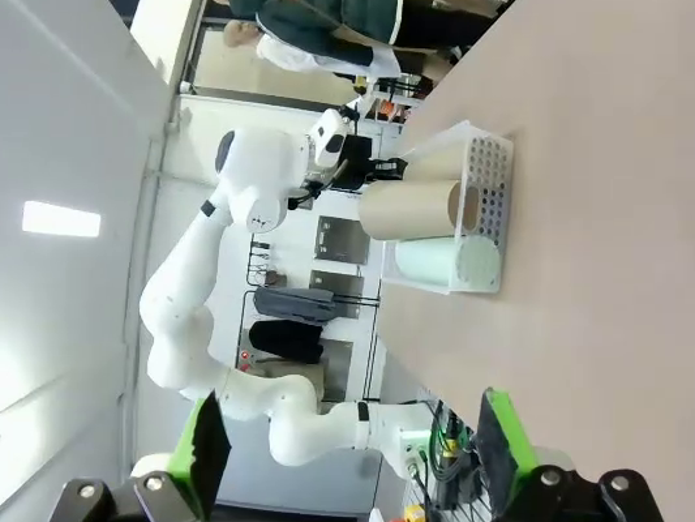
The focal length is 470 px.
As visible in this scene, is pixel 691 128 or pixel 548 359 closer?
pixel 691 128

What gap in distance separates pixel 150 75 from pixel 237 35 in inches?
64.96

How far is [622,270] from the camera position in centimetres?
34.1

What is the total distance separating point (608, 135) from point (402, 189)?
0.283 m

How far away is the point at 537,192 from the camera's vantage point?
1.646 feet

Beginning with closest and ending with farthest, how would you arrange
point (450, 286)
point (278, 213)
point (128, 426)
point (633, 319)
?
point (633, 319) → point (450, 286) → point (278, 213) → point (128, 426)

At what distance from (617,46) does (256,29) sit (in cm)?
225.7

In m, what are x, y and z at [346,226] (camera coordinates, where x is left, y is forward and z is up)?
(0.011, 4.265, 0.311)

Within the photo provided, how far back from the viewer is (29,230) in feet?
7.066

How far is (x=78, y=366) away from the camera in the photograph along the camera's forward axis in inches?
117.52

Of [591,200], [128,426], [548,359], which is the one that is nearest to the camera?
[591,200]

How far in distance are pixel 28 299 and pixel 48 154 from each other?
821 mm

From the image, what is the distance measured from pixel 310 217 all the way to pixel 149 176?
1.523m

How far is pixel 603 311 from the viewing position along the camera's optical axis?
36.1 centimetres

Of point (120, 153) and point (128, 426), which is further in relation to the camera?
point (128, 426)

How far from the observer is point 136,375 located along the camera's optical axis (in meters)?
4.019

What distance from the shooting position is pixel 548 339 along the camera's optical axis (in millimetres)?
442

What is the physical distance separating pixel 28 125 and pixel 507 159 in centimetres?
235.7

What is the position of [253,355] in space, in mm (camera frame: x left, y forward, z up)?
(853, 4189, -861)

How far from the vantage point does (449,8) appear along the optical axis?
2.179 meters

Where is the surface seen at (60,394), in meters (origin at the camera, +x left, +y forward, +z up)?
(1.927, 2.686, -0.901)

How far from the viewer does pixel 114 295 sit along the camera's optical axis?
3.584m

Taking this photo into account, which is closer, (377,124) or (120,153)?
(120,153)
